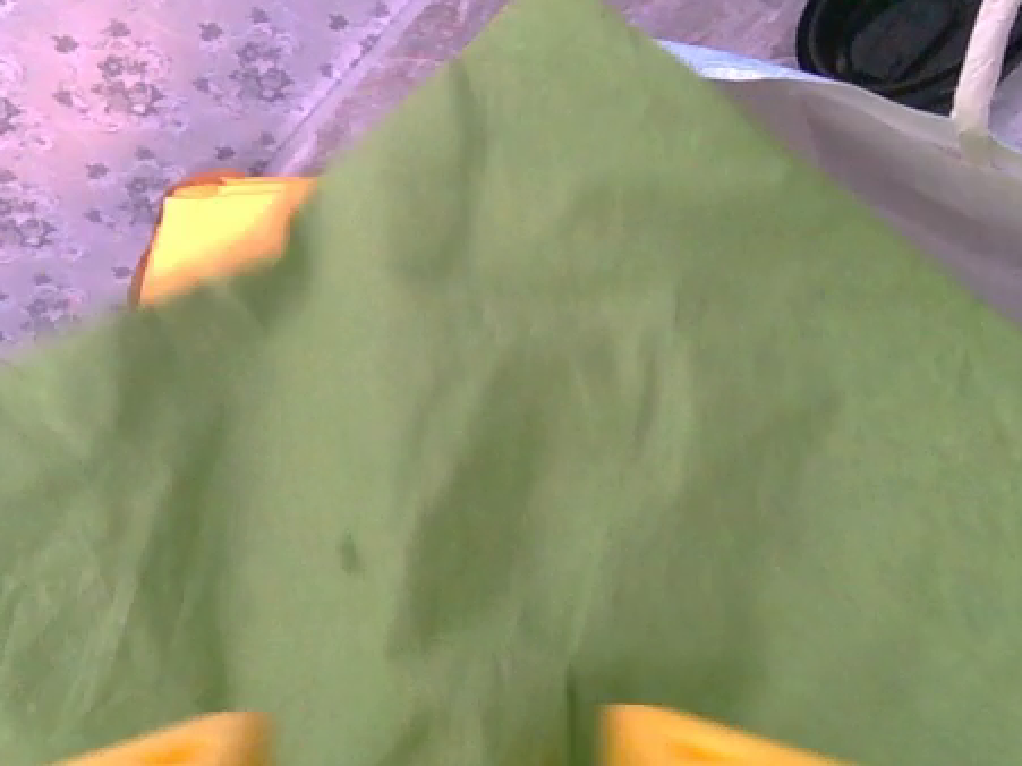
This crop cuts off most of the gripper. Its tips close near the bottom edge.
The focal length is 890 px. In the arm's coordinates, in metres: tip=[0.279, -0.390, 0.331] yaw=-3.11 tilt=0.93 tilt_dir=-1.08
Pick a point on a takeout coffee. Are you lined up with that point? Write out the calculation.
Takeout coffee: at (918, 3)
Where the gripper would land if it went straight down: (537, 756)
Gap right in the picture ≈ 0.080 m
Gap up in the picture ≈ 0.301 m
Picture right, in the arm's axes = (cos(yaw), sin(yaw)) = (cos(-3.11), sin(-3.11)) = (-1.000, -0.032)
Picture up, in the arm's axes = (-sin(yaw), cos(yaw)) = (0.032, -1.000)
Move = gap right × picture right + gap up × picture up = 0.080 × (-1.000, -0.032) + 0.301 × (0.032, -1.000) = (-0.070, -0.304) m
Target = tip + move = (0.279, -0.390) + (-0.070, -0.304) = (0.209, -0.694) m
Distance to move = √((-0.070)² + (-0.304)²) = 0.312 m
Lined up (within 0.02 m)? 0.312 ≥ 0.02, so no
